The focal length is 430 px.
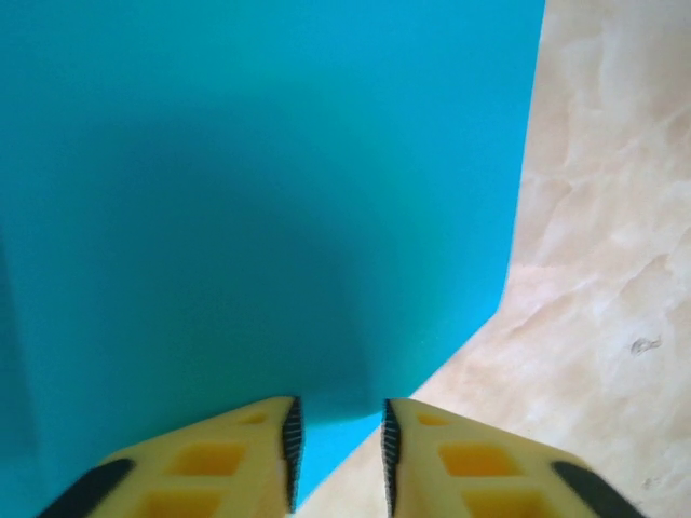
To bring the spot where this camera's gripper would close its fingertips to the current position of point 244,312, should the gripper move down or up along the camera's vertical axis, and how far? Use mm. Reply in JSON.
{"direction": "up", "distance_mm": 25}

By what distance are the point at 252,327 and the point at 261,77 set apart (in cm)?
4.6

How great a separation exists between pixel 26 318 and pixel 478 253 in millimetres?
89

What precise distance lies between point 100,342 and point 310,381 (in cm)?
4.1

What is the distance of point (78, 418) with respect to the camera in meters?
0.08

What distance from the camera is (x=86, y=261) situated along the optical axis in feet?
0.23

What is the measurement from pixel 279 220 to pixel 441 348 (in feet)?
0.17

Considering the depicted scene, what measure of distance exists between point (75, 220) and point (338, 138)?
4.6 cm

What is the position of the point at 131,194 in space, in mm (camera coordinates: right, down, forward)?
(-34, -11, 69)

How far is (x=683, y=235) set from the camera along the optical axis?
12.4cm

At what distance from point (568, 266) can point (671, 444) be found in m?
0.11

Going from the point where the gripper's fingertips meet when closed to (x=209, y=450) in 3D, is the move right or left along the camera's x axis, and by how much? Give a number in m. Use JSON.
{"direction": "left", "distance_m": 0.023}

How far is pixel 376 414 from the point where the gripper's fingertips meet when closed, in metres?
0.01

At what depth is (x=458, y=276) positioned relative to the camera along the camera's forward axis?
0.322 ft

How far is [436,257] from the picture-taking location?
94mm

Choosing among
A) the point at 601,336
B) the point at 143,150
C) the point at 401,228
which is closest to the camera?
the point at 143,150

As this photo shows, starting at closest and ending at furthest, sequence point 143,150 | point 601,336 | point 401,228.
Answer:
point 143,150 → point 401,228 → point 601,336

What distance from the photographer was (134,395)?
79 mm

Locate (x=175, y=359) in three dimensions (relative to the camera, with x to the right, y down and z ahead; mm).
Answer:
(-31, 18, 80)

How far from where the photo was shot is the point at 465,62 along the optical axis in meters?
0.08

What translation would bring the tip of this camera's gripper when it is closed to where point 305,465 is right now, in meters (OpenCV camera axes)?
(-0.009, 0.013, 0.004)

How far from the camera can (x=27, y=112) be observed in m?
0.06

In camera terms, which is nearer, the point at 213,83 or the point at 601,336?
the point at 213,83

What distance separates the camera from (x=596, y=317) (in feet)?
0.40

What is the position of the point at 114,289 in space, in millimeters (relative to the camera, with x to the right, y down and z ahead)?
(-38, 5, 72)

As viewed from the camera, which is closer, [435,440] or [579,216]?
[435,440]

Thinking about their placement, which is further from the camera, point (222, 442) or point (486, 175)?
point (486, 175)
